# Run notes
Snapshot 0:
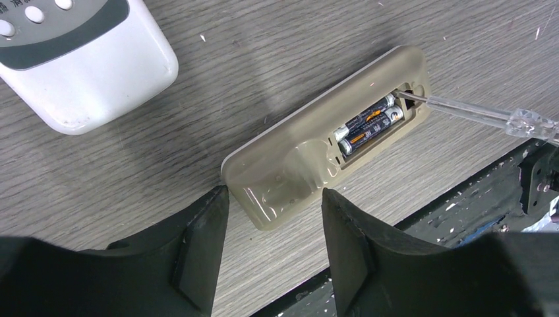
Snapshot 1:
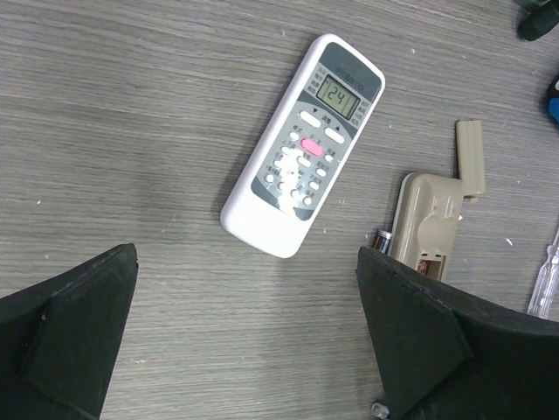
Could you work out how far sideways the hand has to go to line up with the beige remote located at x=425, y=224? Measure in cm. 12.3 cm to the right
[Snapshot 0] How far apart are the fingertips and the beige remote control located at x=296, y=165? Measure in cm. 2.0 cm
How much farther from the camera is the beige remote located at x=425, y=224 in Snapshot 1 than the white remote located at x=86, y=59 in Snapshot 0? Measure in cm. 15.9 cm
